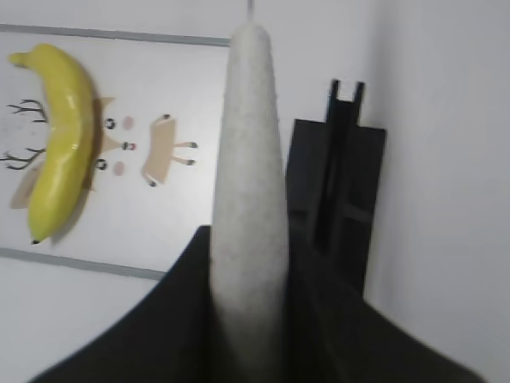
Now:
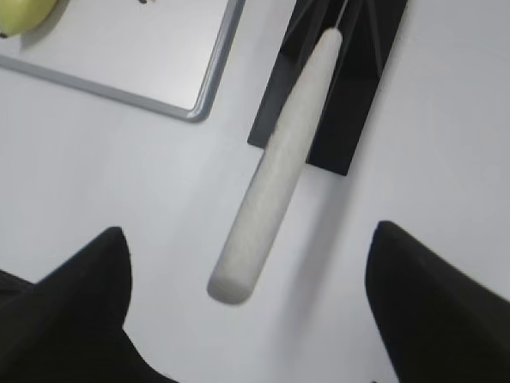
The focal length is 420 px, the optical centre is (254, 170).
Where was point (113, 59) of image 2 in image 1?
[134, 240]
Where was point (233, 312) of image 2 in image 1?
out of view
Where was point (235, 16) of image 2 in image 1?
hidden
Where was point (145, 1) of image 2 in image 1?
[155, 184]
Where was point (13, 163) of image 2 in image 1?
[59, 348]
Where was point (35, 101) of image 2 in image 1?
[71, 288]
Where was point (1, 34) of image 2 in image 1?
[34, 241]
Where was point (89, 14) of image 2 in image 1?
[108, 203]
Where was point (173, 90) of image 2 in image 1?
hidden
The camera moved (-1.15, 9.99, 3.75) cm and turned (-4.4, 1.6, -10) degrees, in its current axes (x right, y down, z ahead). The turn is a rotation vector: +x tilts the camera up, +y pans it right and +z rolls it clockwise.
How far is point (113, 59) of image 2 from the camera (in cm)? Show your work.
In image 1: (134, 240)
Lens distortion: small
Corrected for the turn = (134, 240) rotated by (4.4, -1.6, 10) degrees = (115, 185)
Disparity in y = 185 − 59 = 126 px
Pixels from centre = 185 − 170 = 15 px
Depth = (focal length × move down − pixels from centre × move ahead) ÷ disparity = (420 × 9.99 − 15 × 3.75) ÷ 126 = (4195.8 − 56.25) ÷ 126 = 4139.55 ÷ 126 = 32.9 cm
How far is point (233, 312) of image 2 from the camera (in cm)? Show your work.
In image 1: out of view, so can't triangulate
Depth by eye ≈ 31.1 cm
